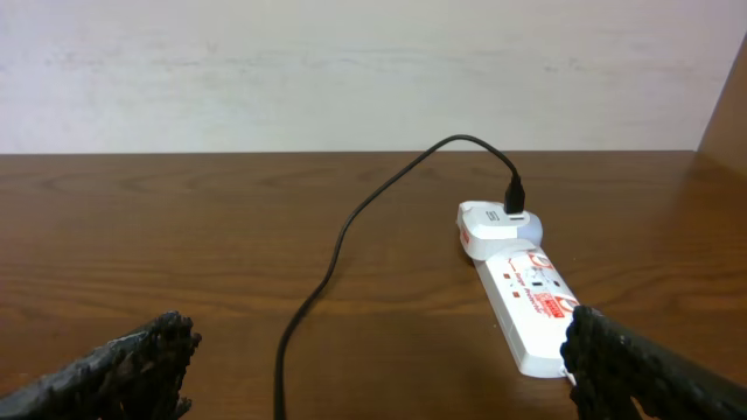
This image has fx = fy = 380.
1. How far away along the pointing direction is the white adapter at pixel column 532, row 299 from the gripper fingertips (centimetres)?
About 17.3cm.
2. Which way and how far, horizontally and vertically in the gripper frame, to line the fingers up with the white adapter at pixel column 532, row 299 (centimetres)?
Right 12.9cm, down 12.0cm.
